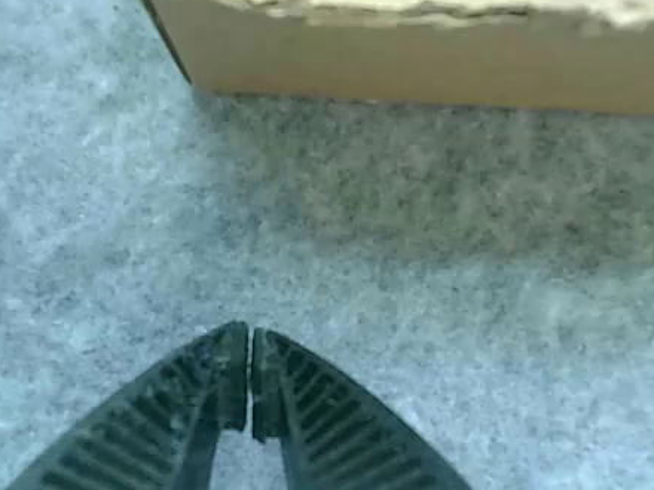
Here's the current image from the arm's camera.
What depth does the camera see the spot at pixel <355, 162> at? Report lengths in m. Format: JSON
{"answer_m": 0.142}
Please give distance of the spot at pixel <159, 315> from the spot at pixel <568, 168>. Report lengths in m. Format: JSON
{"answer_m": 0.091}
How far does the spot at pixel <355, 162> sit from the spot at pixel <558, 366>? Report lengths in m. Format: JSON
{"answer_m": 0.058}
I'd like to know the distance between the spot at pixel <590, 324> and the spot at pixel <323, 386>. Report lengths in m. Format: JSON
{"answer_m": 0.062}
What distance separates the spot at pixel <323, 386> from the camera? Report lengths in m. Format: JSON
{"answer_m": 0.111}
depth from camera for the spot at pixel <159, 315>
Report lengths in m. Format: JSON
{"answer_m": 0.137}
